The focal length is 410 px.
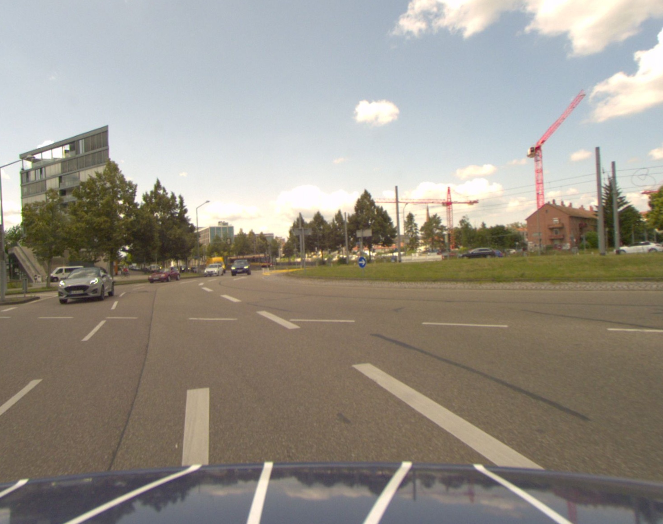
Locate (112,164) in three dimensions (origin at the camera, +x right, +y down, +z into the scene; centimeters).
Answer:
(-2445, -1078, 4182)

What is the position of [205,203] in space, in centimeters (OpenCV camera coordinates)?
(-1785, -808, 5439)

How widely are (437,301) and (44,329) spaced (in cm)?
1122

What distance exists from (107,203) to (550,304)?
40506 millimetres

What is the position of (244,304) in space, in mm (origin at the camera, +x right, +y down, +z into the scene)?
(-3168, 1458, 13938)

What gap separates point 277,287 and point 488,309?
37.5 feet

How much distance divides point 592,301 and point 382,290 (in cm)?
667

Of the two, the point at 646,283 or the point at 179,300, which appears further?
the point at 179,300

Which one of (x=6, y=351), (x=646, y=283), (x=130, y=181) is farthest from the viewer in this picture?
(x=130, y=181)

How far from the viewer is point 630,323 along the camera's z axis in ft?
27.9

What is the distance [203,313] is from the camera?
39.8 feet

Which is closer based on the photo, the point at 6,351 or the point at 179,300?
the point at 6,351

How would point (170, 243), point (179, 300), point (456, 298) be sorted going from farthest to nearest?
point (170, 243) → point (179, 300) → point (456, 298)

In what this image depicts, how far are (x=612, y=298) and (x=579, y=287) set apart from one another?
1806 millimetres

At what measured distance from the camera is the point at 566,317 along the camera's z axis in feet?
30.9

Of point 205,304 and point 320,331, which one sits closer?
point 320,331

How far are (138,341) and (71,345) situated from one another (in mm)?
1459

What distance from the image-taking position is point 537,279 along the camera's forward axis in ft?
51.2

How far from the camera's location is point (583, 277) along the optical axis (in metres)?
15.5

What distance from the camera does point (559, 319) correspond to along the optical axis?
924 centimetres

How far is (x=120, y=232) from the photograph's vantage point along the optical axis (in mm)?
38477

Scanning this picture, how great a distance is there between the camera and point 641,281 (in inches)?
555

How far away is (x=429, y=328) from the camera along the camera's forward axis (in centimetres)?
869
